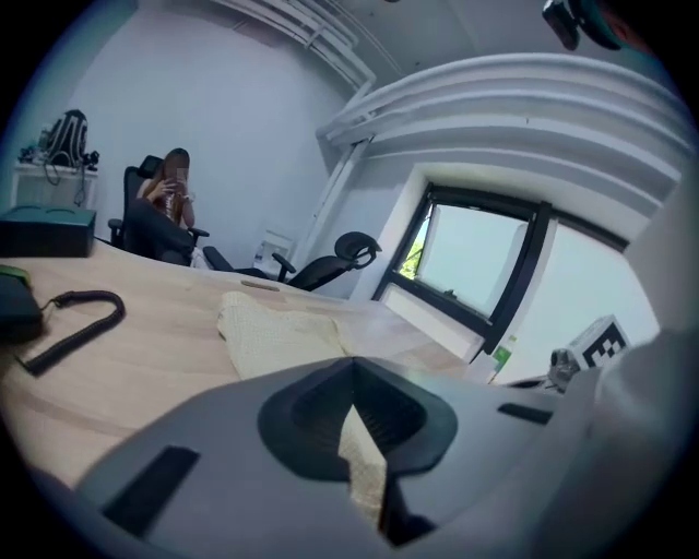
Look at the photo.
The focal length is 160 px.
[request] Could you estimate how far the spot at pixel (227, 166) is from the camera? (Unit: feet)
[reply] The spot at pixel (227, 166) lies at roughly 3.6 ft from the camera.
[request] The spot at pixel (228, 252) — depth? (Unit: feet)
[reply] The camera is separated from the spot at pixel (228, 252) by 4.6 ft.
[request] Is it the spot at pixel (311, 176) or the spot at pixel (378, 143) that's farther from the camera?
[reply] Seen from the camera, of the spot at pixel (311, 176) and the spot at pixel (378, 143) the further one is the spot at pixel (311, 176).
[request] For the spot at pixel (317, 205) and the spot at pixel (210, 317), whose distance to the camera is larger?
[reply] Of the two, the spot at pixel (317, 205) and the spot at pixel (210, 317), the farther is the spot at pixel (317, 205).
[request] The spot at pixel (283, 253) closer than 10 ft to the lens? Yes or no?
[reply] yes
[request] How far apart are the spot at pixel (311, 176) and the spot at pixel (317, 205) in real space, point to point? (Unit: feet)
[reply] Between the spot at pixel (311, 176) and the spot at pixel (317, 205), the distance is 1.3 ft.
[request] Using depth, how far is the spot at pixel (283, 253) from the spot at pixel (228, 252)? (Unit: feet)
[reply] distance from the spot at pixel (283, 253) to the spot at pixel (228, 252) is roughly 1.9 ft
